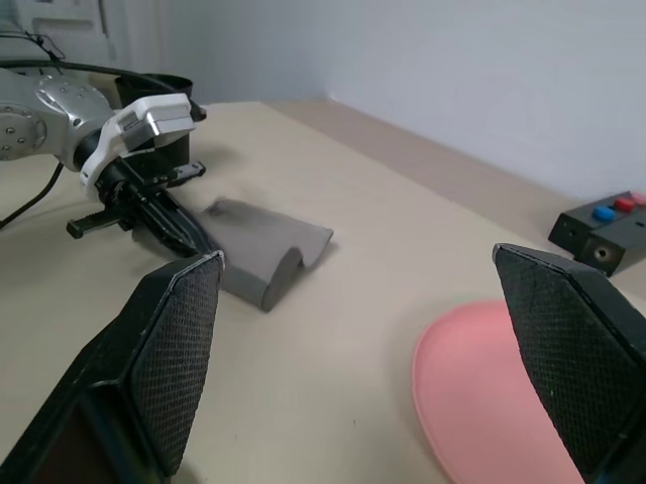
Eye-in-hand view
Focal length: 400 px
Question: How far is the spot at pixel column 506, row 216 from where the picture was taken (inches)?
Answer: 21 in

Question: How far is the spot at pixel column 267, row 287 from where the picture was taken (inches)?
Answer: 12 in

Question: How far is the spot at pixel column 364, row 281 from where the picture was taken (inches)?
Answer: 14 in

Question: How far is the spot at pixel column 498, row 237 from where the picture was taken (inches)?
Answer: 18 in

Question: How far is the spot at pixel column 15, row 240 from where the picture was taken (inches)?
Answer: 14 in

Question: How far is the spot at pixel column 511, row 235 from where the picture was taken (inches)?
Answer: 19 in

